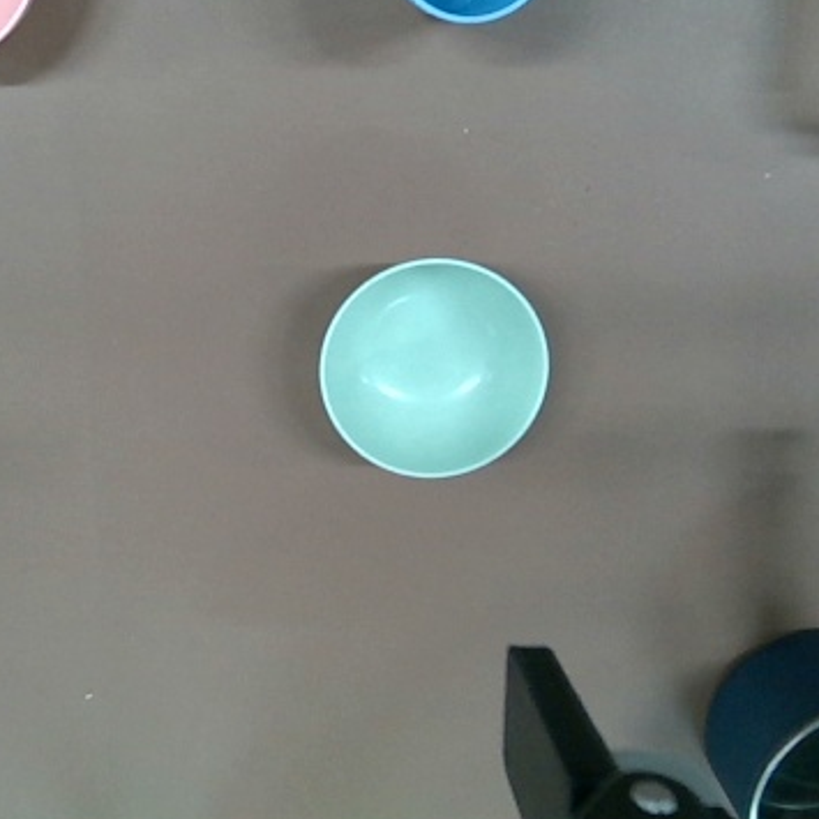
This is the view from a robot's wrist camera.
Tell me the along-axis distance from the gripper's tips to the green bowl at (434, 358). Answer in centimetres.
41.1 centimetres
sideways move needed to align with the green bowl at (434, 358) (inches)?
right 3.7 inches
